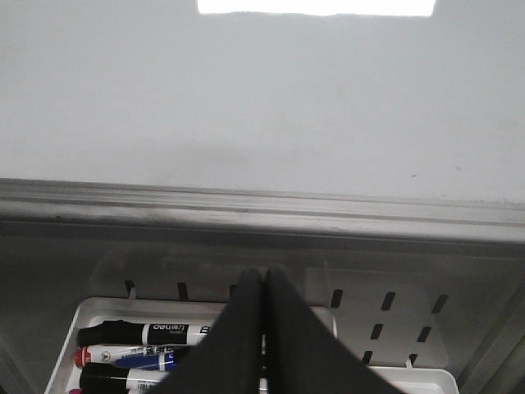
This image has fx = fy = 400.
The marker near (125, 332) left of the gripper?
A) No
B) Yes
B)

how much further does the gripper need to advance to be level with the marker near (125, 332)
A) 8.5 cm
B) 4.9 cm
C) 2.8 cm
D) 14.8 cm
D)

